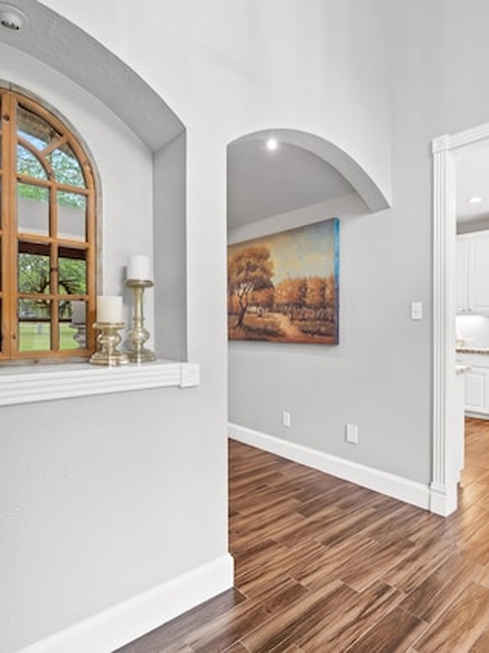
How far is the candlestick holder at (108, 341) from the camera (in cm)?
154.3
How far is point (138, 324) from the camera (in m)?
1.636
